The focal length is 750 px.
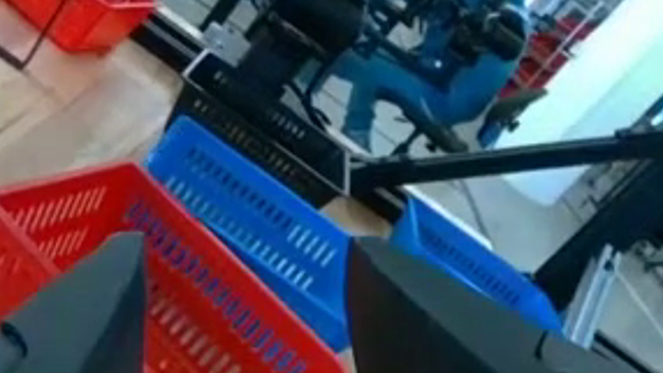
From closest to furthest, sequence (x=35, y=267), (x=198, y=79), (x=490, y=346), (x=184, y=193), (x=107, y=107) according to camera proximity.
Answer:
(x=490, y=346), (x=35, y=267), (x=184, y=193), (x=107, y=107), (x=198, y=79)

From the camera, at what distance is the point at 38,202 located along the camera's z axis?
1.024 ft

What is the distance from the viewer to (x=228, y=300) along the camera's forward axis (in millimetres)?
369

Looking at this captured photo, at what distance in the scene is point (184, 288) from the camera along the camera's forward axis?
37.3 centimetres

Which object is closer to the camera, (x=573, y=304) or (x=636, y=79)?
(x=573, y=304)

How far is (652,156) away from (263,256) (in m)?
0.455

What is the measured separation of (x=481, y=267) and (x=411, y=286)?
2.119ft

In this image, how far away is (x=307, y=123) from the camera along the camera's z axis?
0.712 m

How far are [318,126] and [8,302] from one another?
47.8 cm

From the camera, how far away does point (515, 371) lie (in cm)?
7.2

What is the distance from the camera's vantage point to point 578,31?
3.896 metres

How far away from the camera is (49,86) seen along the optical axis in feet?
1.708

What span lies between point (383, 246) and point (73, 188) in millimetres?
265

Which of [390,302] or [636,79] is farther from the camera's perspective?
[636,79]

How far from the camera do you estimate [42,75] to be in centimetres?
52.8

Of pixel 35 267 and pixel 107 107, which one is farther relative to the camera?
pixel 107 107

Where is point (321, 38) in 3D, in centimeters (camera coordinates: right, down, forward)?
(-1.2, -14.4, 73.4)

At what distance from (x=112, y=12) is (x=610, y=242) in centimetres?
54.8

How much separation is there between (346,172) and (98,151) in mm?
230

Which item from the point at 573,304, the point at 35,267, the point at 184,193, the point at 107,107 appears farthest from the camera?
the point at 573,304

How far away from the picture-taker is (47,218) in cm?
32.6

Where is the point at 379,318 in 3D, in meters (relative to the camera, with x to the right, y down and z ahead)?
(0.005, 0.016, 0.095)

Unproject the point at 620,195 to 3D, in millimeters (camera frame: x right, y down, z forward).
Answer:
(280, 7, 810)
